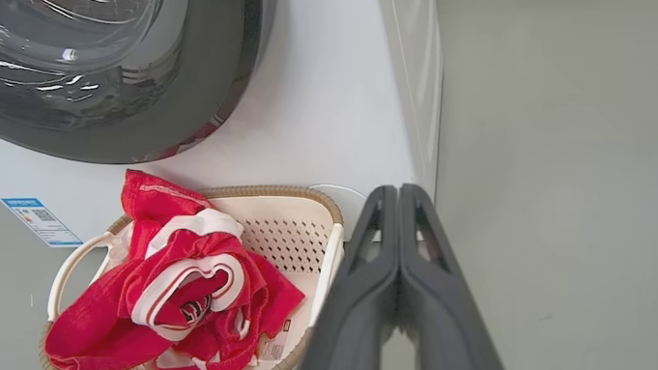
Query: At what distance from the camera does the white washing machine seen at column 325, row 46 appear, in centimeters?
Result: 44.4
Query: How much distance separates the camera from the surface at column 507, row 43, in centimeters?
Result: 96.3
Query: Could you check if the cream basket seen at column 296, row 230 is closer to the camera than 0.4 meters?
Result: No.
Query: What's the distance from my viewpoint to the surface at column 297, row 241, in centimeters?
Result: 62.8
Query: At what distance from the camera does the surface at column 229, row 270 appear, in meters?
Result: 0.521
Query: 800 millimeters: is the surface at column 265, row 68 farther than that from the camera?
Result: No.
